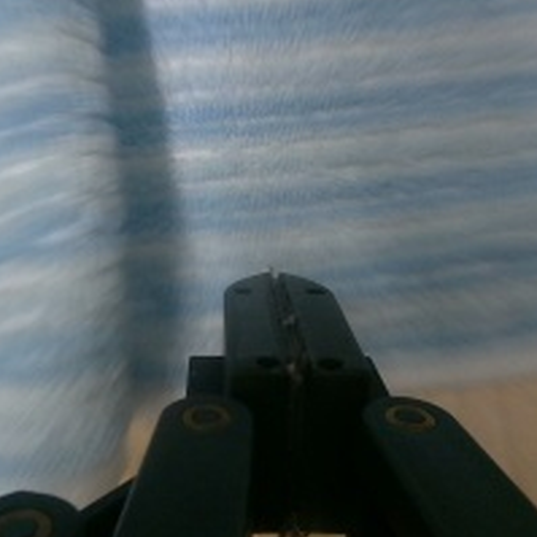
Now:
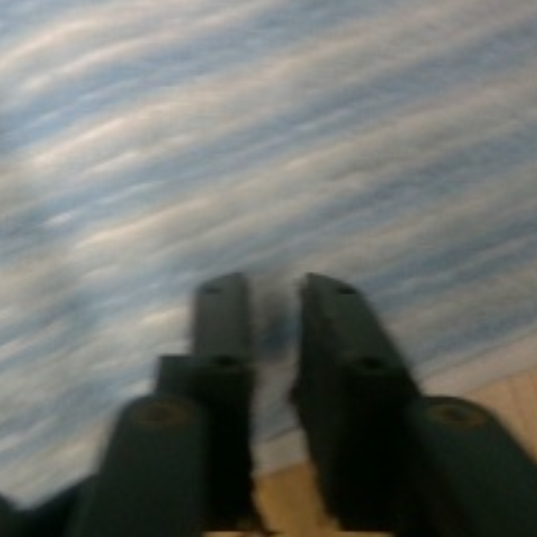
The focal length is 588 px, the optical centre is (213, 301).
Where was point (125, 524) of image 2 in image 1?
on the gripper
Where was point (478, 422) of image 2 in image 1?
on the gripper
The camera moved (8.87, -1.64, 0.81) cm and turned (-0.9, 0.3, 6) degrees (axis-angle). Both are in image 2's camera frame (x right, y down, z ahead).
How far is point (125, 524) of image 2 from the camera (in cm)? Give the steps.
Match in image 1: it moves with the camera, so can't triangulate
Depth by eye ≈ 5.6 cm
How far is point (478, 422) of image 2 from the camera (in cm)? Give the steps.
Match in image 1: it moves with the camera, so can't triangulate
Depth by eye ≈ 7.1 cm
